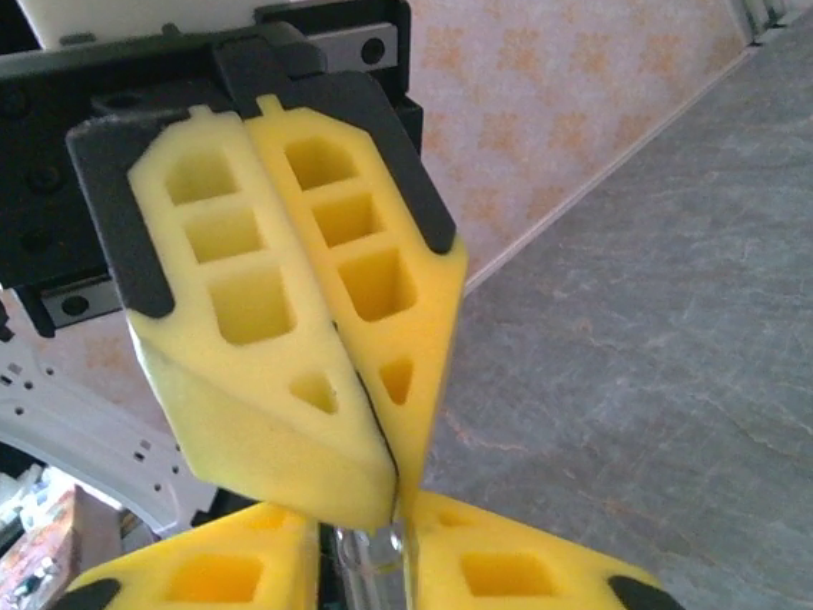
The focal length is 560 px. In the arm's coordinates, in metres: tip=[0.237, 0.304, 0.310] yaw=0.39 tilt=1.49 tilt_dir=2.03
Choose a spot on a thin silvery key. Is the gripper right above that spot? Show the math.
Thin silvery key: pixel (378, 569)
Where the gripper would land: (363, 516)
Error right in the image ≈ -0.214 m (measured parallel to the ground, though from here the point appears right of the landing spot)
Error up in the image ≈ 0.226 m (measured parallel to the ground, though from here the point appears below the landing spot)
Image right, in the arm's axes = (cos(yaw), sin(yaw)) = (cos(0.39), sin(0.39)) = (0.925, 0.380)
Image up, in the arm's axes = (-sin(yaw), cos(yaw)) = (-0.380, 0.925)
Move = error right × image right + error up × image up = -0.214 × (0.925, 0.380) + 0.226 × (-0.380, 0.925) = (-0.284, 0.128) m
Target = tip + move = (0.237, 0.304) + (-0.284, 0.128) = (-0.047, 0.432) m
Length of the move = √((-0.284)² + 0.128²) = 0.312 m
Lined up (within 0.02 m)? 0.312 ≥ 0.02, so no
